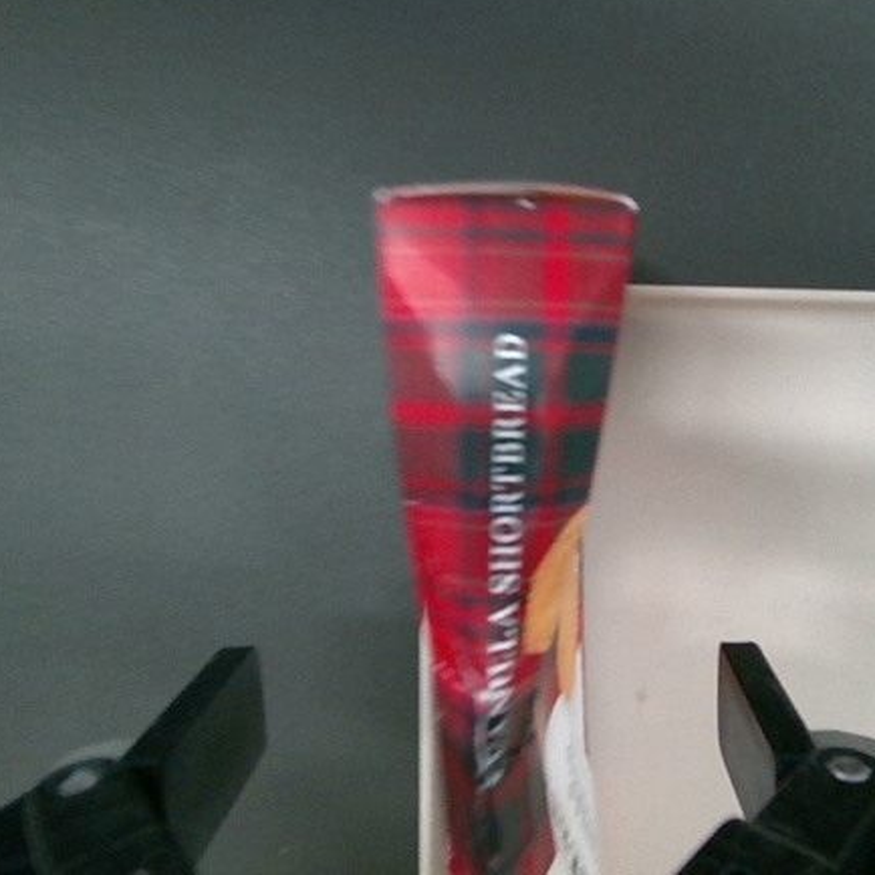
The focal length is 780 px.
> How far left/right, up/down and in/out from the fingertips is the red cookie box @ (507, 515)?
0.6 centimetres right; 4.1 centimetres up; 3.5 centimetres back.
